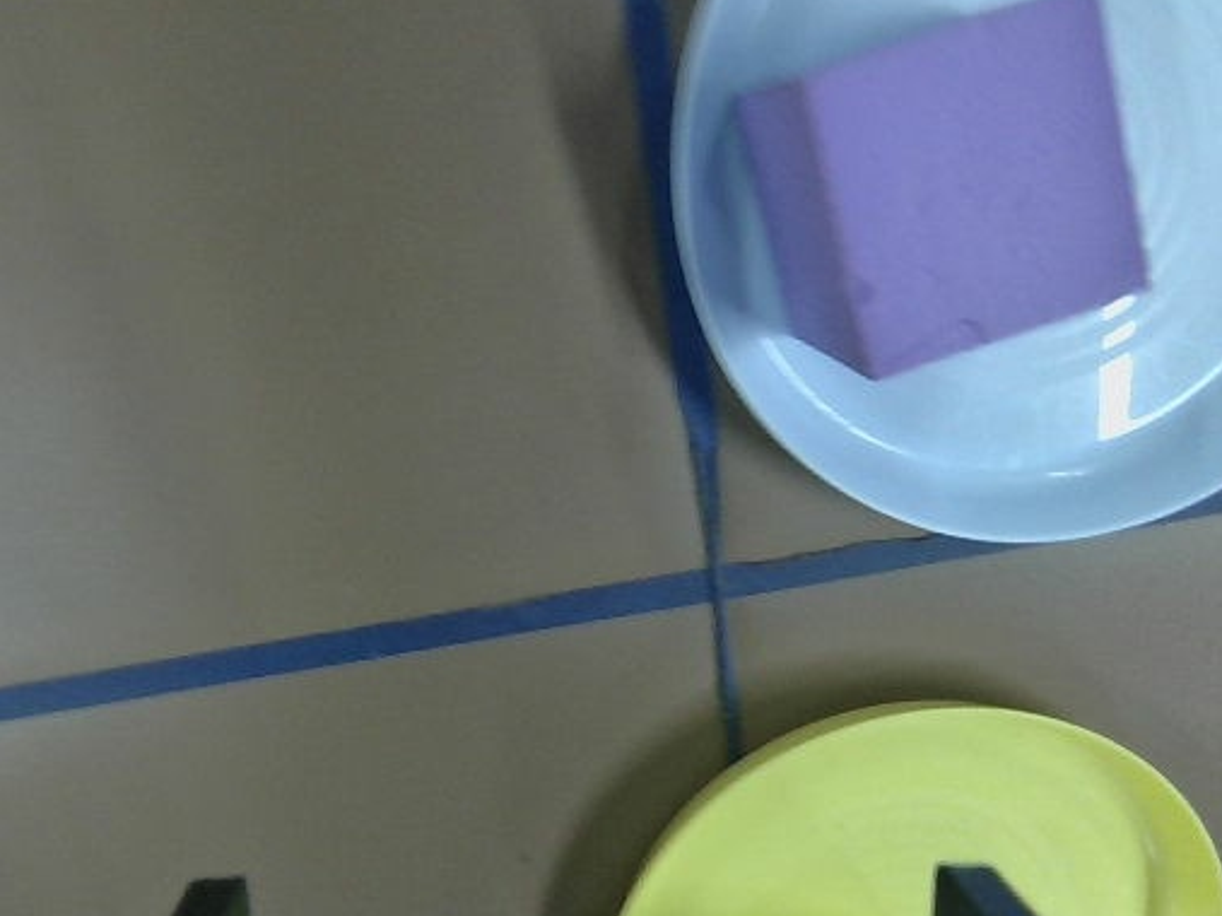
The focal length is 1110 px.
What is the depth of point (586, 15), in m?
0.26
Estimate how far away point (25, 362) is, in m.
0.28
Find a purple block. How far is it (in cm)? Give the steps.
Location: (943, 184)
Edges: (909, 39), (996, 338)
Apparent span = √((996 − 909)² + (338 − 39)²) = 311 px
Real span ≈ 5.9 cm
Depth = focal length × real span / apparent span = 1110 × 5.9 / 311 = 21.1 cm
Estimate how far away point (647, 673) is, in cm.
31.4
